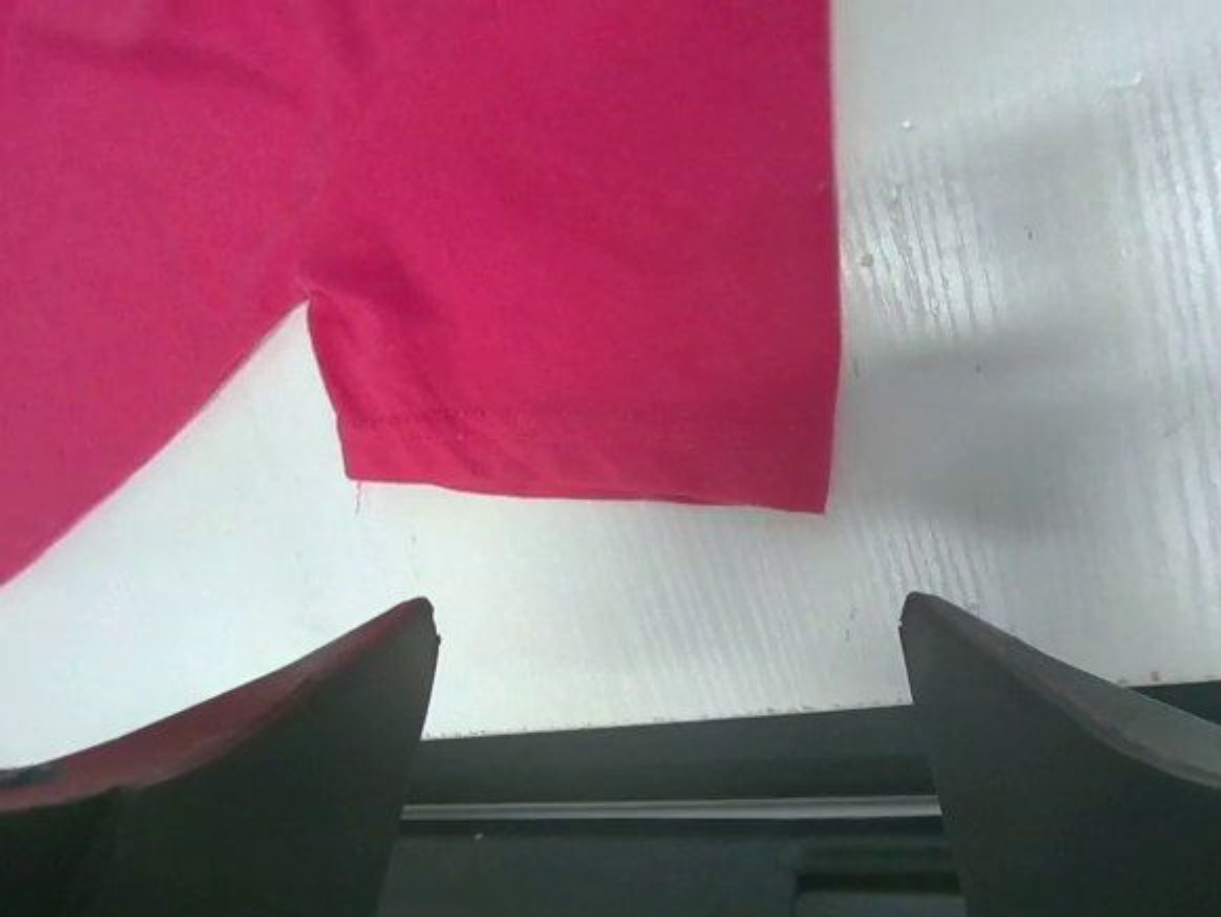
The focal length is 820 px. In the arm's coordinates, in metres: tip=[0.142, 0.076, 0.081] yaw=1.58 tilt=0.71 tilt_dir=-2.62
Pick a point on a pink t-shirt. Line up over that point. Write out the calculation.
Pink t-shirt: at (548, 219)
Where the gripper would land: (771, 514)
Gap right in the picture ~ -0.060 m
Gap up in the picture ~ 0.073 m
Picture right, in the arm's axes = (cos(yaw), sin(yaw)) = (cos(1.58), sin(1.58)) = (-0.009, 1.000)
Picture up, in the arm's axes = (-sin(yaw), cos(yaw)) = (-1.000, -0.009)
Move = gap right * picture right + gap up * picture up = -0.060 * (-0.009, 1.000) + 0.073 * (-1.000, -0.009) = (-0.072, -0.061) m
New position = tip + move = (0.142, 0.076) + (-0.072, -0.061) = (0.070, 0.015) m
Length of the move = sqrt((-0.072)**2 + (-0.061)**2) = 0.094 m
Lined up to begin with (within 0.02 m)? 0.094 >= 0.02, so no
